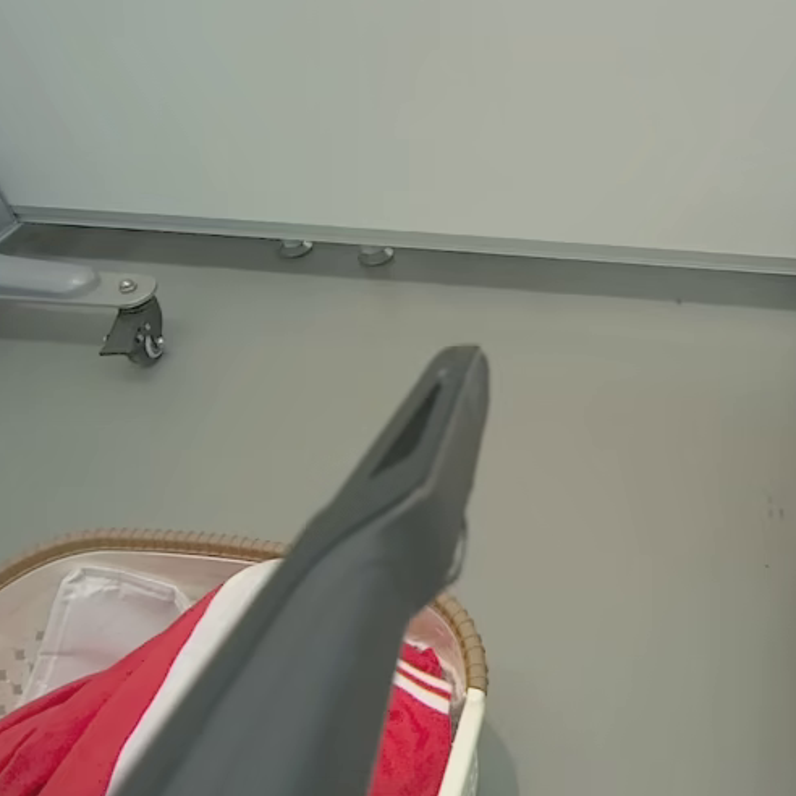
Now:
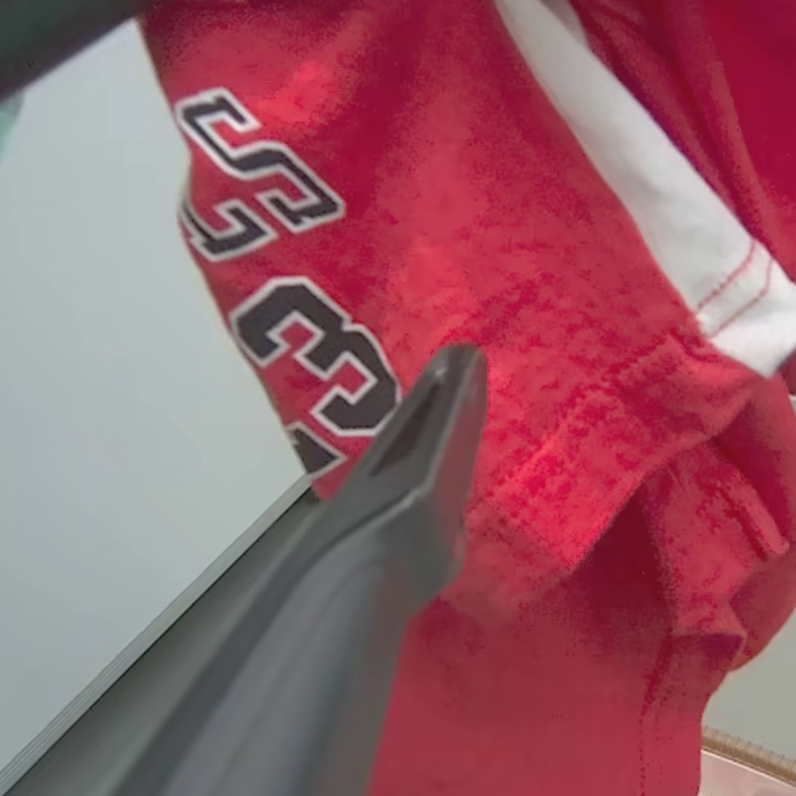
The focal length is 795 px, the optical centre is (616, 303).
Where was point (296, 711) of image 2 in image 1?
on the gripper
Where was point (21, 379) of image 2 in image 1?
out of view
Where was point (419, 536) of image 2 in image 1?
on the gripper
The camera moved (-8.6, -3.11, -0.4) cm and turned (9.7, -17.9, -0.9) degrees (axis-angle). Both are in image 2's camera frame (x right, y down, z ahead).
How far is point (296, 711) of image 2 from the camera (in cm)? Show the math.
Match in image 1: it moves with the camera, so can't triangulate
Depth ≈ 6.2 cm
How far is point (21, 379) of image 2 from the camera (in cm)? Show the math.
Match in image 1: out of view, so can't triangulate
Depth ≈ 57.2 cm
